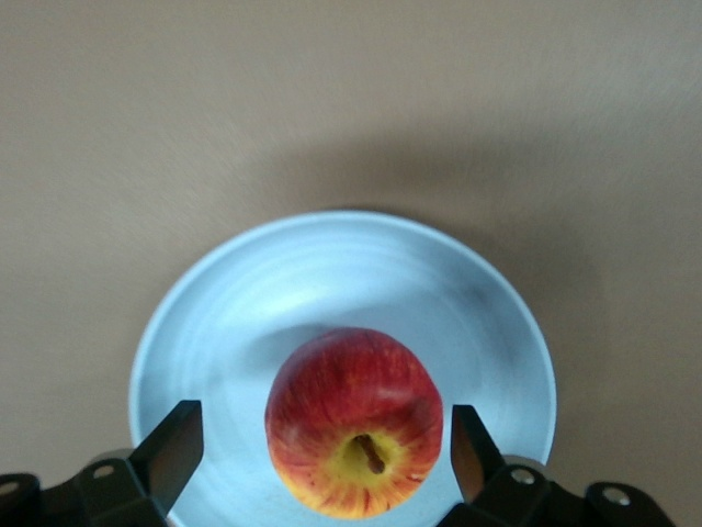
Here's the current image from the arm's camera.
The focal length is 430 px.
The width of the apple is 67mm.
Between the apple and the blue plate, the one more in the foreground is the apple.
